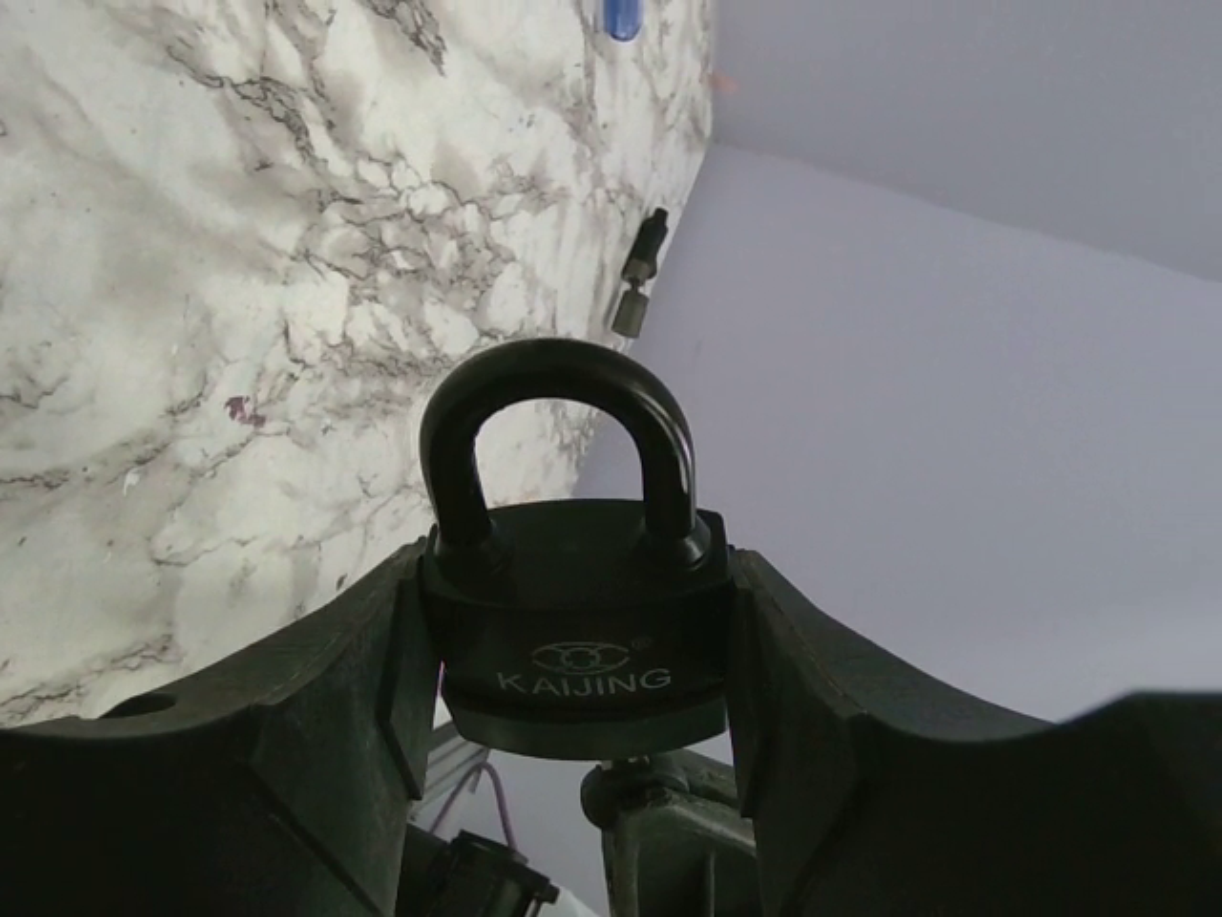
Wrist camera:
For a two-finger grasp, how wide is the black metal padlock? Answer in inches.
About 2.0 inches across.
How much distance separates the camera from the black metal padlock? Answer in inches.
About 4.6 inches from the camera.
